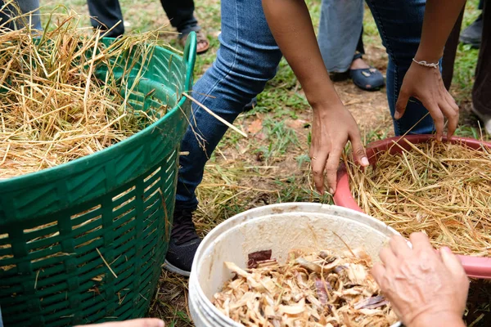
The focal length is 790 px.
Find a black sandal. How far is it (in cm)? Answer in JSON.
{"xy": [367, 77], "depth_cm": 250.9}
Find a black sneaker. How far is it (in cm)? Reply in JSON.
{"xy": [182, 244], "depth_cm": 169.1}
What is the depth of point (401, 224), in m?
1.520
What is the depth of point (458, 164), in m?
1.667
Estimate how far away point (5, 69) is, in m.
1.557
